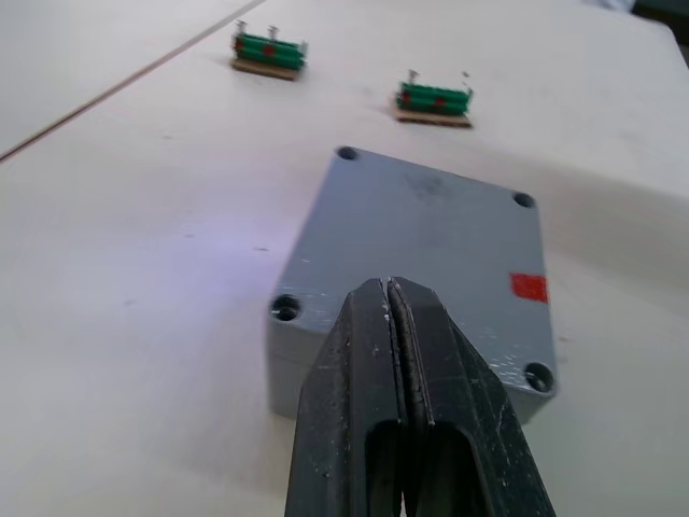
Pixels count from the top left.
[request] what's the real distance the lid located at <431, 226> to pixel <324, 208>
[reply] 3.4 cm
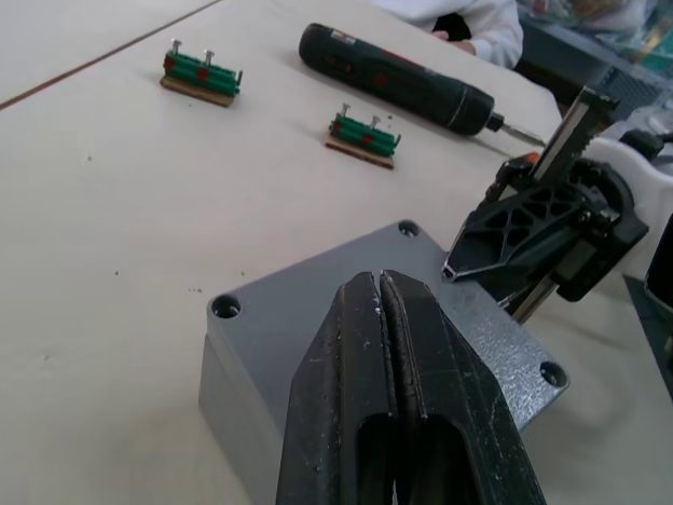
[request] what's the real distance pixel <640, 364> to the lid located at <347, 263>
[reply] 21.8 cm
